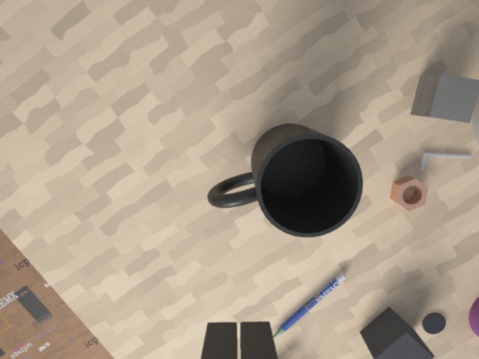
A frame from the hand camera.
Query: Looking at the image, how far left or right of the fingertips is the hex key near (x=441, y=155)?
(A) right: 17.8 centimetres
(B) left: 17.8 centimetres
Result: A
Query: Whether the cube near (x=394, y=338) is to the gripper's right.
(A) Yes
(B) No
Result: A
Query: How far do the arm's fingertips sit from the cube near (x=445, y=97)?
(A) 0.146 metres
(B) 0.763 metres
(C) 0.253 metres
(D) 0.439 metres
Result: C
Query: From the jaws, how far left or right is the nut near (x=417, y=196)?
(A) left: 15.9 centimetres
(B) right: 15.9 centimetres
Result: B
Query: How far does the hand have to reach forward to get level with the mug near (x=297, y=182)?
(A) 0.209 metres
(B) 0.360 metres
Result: A
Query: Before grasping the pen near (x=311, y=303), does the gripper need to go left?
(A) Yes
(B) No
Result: B
